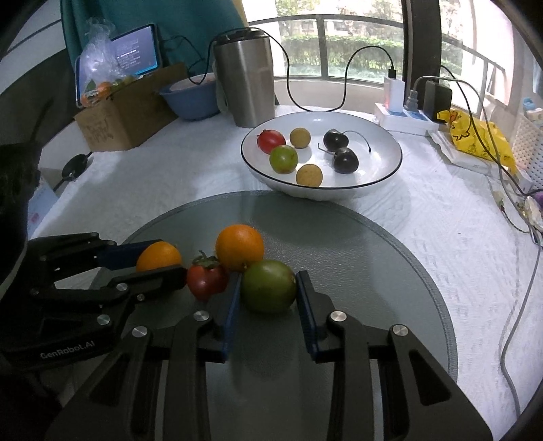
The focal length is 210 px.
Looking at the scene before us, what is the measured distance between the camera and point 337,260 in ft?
0.465

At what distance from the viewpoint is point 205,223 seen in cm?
18.5

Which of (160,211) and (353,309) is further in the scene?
(160,211)

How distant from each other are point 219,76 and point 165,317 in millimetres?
331

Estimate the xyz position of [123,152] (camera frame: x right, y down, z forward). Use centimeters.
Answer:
(-30.9, -14.6, 35.0)

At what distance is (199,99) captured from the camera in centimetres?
32.8

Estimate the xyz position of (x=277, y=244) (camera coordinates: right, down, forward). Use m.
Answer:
(0.007, 0.017, 0.159)

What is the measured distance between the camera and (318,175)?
176 millimetres

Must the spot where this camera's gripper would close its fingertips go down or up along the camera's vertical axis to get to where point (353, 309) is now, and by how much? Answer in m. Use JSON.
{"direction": "down", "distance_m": 0.019}

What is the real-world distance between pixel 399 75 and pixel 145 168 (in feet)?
6.384

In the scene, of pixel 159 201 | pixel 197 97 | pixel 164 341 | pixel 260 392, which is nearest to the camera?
pixel 164 341

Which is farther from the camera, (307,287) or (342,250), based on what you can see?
(342,250)

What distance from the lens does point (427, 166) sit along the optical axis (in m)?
0.200

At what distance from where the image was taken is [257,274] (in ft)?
0.354

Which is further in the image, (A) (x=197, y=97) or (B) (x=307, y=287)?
(A) (x=197, y=97)

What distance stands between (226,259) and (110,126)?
16.26 inches

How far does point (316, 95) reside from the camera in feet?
5.004

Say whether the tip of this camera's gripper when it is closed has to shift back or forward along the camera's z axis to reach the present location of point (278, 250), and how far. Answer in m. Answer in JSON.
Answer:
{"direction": "forward", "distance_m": 0.026}

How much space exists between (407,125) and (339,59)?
5.330 ft

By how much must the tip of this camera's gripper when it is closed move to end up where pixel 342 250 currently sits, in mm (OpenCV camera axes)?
(54, -15, 17)

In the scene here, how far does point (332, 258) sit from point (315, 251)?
0.045 ft

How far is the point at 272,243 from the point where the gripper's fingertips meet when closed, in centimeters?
3.7

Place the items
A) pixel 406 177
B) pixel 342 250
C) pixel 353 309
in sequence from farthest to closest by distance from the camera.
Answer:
pixel 406 177
pixel 342 250
pixel 353 309

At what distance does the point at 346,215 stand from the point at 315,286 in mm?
69

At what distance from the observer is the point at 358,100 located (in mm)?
1408

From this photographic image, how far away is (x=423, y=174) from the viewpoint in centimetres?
19.0

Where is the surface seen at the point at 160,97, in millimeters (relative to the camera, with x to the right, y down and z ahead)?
(-238, -274, 359)
